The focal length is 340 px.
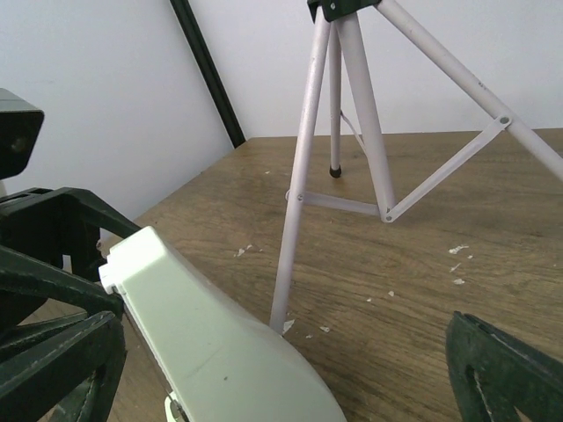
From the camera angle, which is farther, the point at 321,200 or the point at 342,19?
the point at 321,200

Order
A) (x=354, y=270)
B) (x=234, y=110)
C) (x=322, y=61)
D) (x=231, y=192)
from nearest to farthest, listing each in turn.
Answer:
(x=322, y=61) < (x=354, y=270) < (x=231, y=192) < (x=234, y=110)

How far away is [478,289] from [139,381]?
0.35 m

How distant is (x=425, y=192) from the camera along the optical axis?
347 millimetres

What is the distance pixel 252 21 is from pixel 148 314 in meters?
0.71

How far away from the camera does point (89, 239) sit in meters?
0.23

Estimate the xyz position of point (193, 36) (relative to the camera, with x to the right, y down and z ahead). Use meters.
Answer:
(-0.208, -0.419, 0.817)

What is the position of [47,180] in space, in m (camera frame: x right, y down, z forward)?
(-0.451, -0.059, 0.658)

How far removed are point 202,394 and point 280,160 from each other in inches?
23.29

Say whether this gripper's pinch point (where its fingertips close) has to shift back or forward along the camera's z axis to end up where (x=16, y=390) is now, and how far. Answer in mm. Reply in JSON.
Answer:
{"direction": "back", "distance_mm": 37}

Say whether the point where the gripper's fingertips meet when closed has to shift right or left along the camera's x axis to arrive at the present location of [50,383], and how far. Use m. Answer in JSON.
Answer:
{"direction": "left", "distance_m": 0.047}

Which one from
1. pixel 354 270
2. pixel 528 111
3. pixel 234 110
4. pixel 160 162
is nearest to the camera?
pixel 354 270

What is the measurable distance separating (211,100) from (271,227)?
1.716ft

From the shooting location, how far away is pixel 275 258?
1.485 feet

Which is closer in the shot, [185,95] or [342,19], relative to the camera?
[342,19]

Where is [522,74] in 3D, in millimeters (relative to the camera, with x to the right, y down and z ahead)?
(340, -192, 476)

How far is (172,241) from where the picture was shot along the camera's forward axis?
1.941 feet

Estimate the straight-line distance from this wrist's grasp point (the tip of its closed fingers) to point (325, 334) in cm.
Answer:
25.1

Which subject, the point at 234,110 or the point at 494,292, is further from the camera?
the point at 234,110

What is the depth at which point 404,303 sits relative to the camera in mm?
326

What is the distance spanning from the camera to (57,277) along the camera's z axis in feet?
0.52

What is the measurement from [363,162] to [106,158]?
53.7cm

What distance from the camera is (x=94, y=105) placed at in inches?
27.62

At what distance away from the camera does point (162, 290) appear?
15.9 centimetres

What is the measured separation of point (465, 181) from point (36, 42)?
0.76 meters

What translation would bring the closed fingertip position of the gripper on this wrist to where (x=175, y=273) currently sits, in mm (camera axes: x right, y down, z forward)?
(-50, -5, 65)

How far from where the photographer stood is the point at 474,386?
82 millimetres
